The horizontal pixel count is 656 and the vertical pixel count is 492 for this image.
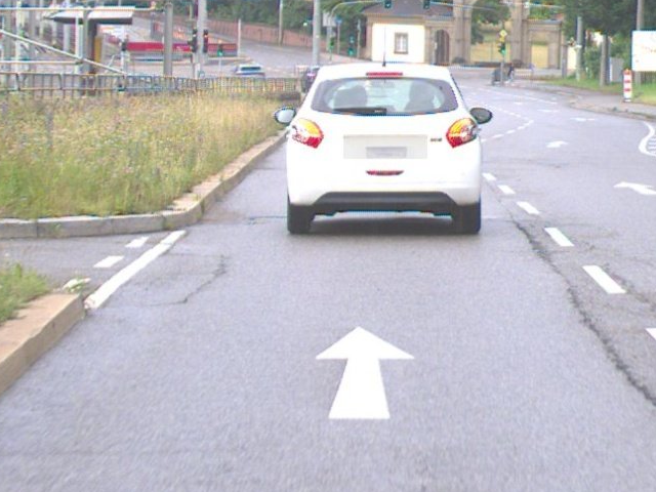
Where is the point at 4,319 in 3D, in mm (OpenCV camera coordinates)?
(-1536, 344, 16905)

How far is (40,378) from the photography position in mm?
16028

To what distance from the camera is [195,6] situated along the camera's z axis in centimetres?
7710

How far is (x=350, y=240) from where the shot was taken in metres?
28.4

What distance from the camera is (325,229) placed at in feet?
97.4

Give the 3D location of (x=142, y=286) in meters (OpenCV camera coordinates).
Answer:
(-1.19, 0.26, 22.70)

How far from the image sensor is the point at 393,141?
29012 mm

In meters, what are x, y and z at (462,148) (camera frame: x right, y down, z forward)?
(1.12, -0.80, 29.03)

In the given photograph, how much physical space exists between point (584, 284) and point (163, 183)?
879cm

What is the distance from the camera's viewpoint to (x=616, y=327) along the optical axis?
19.3m

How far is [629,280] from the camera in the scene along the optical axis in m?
23.6

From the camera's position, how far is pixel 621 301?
71.0 feet

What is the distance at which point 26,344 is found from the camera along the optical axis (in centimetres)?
1675
